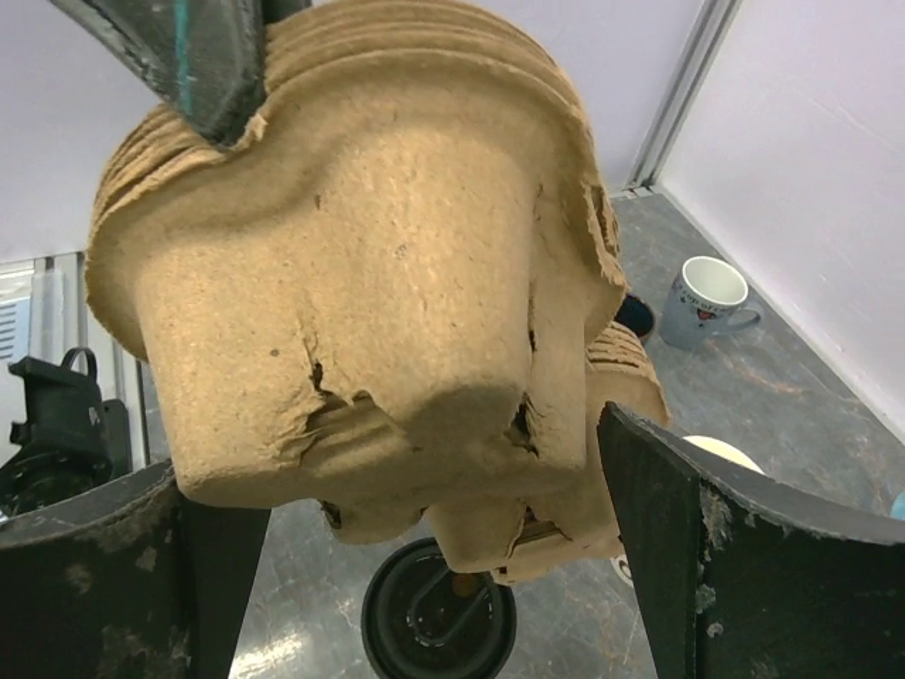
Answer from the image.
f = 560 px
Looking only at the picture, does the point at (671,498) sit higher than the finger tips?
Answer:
no
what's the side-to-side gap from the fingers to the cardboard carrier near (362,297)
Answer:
left 1.0 centimeters
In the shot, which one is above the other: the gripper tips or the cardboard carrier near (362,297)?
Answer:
the cardboard carrier near (362,297)
